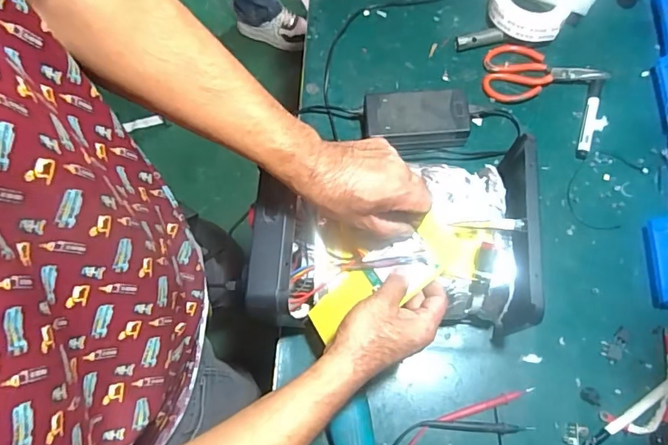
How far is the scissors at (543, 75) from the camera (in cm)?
74.6
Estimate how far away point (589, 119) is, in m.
0.71
